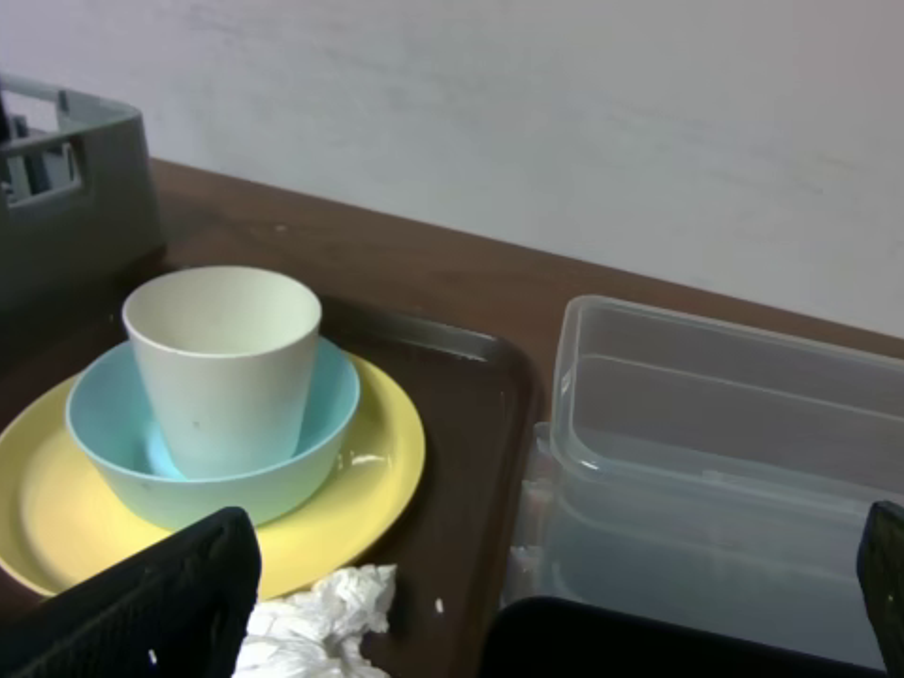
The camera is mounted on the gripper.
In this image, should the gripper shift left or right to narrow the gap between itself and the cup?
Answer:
Left.
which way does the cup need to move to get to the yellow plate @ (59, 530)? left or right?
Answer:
Left.
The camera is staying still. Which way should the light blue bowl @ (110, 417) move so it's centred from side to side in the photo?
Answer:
Right.
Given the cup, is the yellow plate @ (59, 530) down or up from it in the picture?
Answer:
Down.
